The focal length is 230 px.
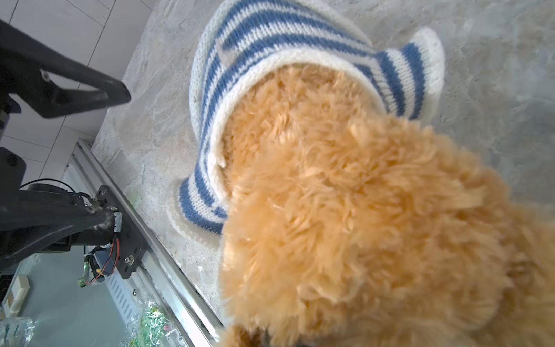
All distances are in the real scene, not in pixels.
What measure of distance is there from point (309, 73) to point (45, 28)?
0.649 metres

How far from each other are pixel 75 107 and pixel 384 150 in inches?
8.25

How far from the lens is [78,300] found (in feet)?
1.470

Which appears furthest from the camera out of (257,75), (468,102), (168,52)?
(168,52)

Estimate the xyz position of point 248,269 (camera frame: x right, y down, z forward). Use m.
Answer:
(-0.009, 0.029, 0.074)

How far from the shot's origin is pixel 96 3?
529 mm

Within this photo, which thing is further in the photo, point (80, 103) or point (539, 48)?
point (539, 48)

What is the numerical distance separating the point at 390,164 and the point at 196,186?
0.369ft

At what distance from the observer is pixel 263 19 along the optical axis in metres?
0.127

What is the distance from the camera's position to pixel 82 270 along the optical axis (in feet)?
1.529

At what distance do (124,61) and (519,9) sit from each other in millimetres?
706

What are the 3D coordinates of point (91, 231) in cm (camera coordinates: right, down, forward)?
(-31.3, 9.2, 39.0)

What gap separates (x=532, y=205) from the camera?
17.3 centimetres

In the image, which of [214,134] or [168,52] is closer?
[214,134]

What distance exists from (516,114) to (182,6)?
0.550 m

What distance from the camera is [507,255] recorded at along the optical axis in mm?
62

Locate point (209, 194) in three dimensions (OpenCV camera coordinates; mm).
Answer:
(-40, 12, 137)

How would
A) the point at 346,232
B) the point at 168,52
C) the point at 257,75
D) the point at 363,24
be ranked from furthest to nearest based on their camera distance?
the point at 168,52
the point at 363,24
the point at 257,75
the point at 346,232

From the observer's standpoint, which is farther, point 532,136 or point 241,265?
point 532,136

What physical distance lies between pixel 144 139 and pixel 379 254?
1.632 feet

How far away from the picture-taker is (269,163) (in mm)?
89

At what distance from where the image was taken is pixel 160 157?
421mm

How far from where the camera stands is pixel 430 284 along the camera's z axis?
0.062 meters
